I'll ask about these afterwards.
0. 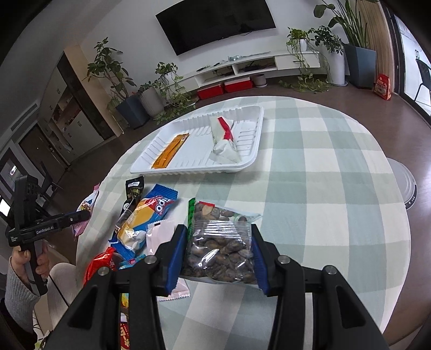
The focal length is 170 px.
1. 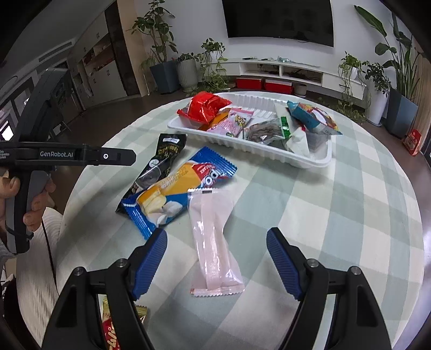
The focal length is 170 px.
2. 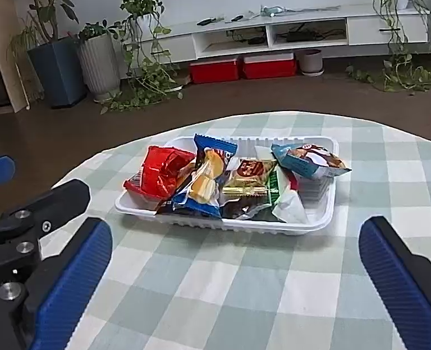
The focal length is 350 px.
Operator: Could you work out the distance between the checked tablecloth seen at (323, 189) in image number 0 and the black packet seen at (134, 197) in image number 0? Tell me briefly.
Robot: About 11.6 inches apart.
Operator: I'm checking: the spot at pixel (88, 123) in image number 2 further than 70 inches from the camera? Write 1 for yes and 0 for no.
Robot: 1
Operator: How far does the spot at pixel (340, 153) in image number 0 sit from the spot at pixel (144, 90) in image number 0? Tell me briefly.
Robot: 94.4 inches
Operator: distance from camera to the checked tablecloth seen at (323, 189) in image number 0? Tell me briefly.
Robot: The depth is 6.9 inches.
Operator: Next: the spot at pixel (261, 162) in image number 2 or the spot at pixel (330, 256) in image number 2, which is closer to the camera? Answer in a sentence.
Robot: It looks like the spot at pixel (330, 256) in image number 2 is nearer.
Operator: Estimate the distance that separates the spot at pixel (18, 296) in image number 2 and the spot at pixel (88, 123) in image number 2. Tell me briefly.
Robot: Close to 90.0 inches.
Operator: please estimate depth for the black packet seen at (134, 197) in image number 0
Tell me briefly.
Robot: It's 10.5 inches away.
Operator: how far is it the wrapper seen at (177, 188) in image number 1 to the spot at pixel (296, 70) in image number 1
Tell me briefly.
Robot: They're about 89.6 inches apart.
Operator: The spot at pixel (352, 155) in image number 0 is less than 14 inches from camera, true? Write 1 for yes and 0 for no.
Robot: 1
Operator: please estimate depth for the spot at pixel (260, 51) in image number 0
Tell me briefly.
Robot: Looks like 60.9 inches.
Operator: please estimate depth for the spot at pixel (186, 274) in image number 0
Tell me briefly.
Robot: Looks like 3.7 inches.
